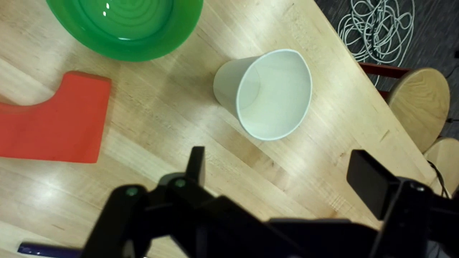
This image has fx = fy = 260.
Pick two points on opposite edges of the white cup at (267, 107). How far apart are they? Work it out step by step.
Physical size: about 7.7 cm
Edges: (256, 56), (275, 139)
Apparent size = sqrt((275 - 256)^2 + (139 - 56)^2) = 85 px
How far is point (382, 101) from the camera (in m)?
0.415
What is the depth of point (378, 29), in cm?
174.0
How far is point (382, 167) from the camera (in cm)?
13.5
